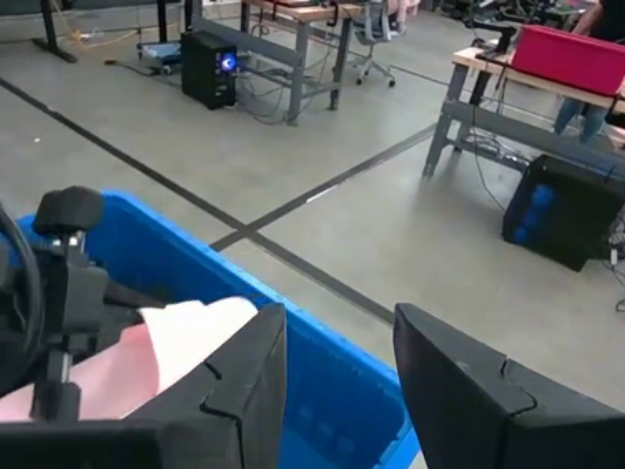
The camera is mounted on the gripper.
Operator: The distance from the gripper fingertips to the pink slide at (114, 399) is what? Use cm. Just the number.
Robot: 29.8
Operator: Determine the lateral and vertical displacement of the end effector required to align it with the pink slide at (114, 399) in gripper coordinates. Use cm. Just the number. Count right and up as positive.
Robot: (-15.8, -17.6)
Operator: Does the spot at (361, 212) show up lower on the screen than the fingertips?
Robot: no
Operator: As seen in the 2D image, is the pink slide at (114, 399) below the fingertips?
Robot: yes
